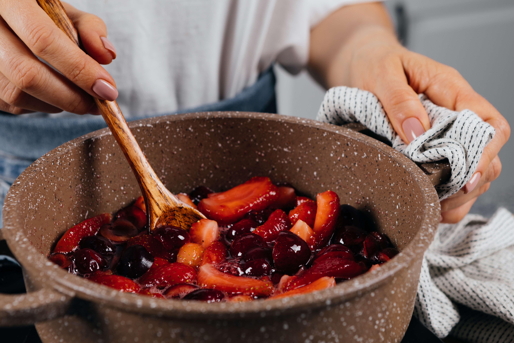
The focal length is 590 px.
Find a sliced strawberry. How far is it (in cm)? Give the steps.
Location: (239, 200)
Endpoints: (202, 212), (277, 187)
Size in the image = √((277 - 202)² + (212 - 187)²) = 79 px
True size ≈ 5.4 cm
Distance = focal length × true size / size in the image = 590 × 5.4 / 79 = 40.3 cm
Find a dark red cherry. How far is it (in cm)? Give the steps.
Location: (290, 252)
Endpoints: (289, 273), (291, 232)
Size in the image = √((291 - 289)² + (273 - 232)²) = 41 px
True size ≈ 2.4 cm
Distance = focal length × true size / size in the image = 590 × 2.4 / 41 = 34.5 cm
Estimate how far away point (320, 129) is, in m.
0.401
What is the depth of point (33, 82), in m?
0.351
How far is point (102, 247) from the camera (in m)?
0.357
